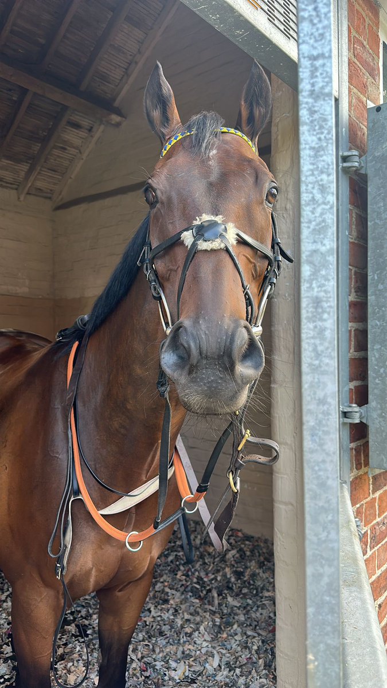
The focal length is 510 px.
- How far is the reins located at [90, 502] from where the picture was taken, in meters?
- ~1.092 meters
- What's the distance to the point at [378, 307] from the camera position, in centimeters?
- ~121.5 centimeters
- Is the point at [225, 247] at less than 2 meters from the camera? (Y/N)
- Y
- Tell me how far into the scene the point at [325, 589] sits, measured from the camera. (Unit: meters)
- ~0.544 meters
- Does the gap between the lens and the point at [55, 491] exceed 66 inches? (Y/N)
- N
